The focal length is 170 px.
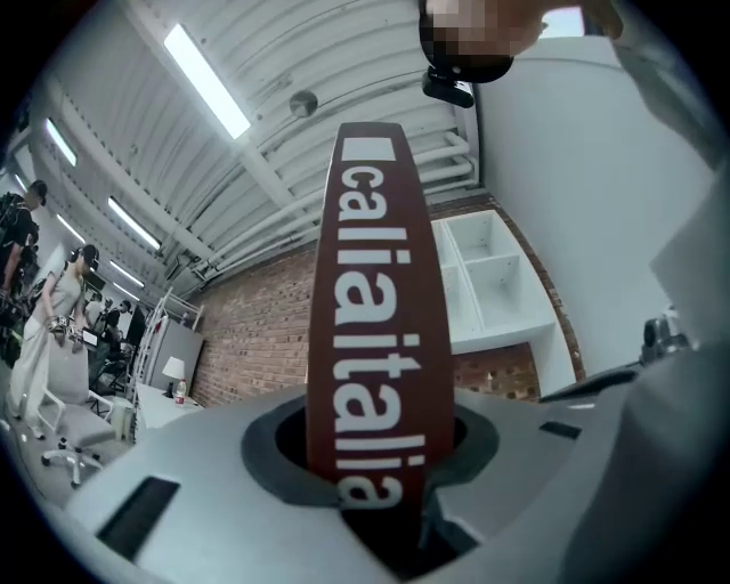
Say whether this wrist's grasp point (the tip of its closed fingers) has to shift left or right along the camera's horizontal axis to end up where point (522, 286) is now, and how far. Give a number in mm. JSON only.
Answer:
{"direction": "right", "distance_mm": 680}

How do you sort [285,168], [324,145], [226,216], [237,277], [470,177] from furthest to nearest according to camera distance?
1. [237,277]
2. [226,216]
3. [285,168]
4. [324,145]
5. [470,177]

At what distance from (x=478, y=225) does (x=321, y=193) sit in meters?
1.209

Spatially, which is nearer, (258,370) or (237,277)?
(258,370)

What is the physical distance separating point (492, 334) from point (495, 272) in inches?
14.25

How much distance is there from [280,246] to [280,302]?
0.756m

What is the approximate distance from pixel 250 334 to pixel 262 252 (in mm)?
989

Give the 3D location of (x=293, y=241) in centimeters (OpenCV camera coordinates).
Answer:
(-78.7, -56.5, 179.6)

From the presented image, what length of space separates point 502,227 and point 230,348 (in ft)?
7.727

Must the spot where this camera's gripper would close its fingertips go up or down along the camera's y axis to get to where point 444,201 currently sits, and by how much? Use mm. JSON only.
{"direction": "up", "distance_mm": 872}

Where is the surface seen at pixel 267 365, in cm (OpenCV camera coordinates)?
(-75.4, 57.4, 117.8)

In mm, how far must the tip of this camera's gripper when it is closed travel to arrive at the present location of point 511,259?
831

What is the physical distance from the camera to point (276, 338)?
4.215ft

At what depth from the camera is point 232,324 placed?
5.416 feet

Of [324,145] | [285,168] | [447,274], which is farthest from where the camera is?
[285,168]

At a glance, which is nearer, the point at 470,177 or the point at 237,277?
the point at 470,177

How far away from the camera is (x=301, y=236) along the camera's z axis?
1.726 meters

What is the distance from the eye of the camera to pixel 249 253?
6.252 ft

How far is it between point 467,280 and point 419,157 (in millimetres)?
1017

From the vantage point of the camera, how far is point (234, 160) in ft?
4.095

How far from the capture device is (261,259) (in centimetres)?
206.5

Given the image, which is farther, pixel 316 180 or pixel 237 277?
pixel 237 277

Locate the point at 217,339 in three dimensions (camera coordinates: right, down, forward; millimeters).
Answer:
(-1754, 566, 1649)

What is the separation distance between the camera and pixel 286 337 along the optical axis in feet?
4.100

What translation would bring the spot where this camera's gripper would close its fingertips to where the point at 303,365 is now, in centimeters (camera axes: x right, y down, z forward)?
(-41.3, 44.0, 95.6)

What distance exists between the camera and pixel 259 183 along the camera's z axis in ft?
4.476

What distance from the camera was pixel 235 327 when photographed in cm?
159.1
